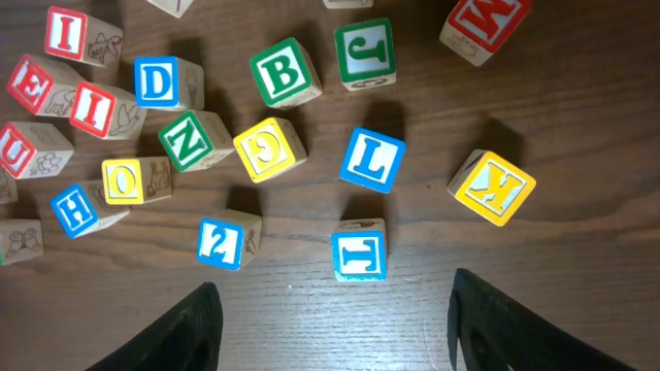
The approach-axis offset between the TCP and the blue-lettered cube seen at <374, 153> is 10.3 centimetres.
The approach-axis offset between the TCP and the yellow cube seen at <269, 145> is 11.5 centimetres.
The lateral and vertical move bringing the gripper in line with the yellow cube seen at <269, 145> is 3.4 centimetres to the left and 1.0 centimetres up.
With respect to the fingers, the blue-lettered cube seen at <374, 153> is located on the right.
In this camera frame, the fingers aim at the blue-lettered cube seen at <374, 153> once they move up.
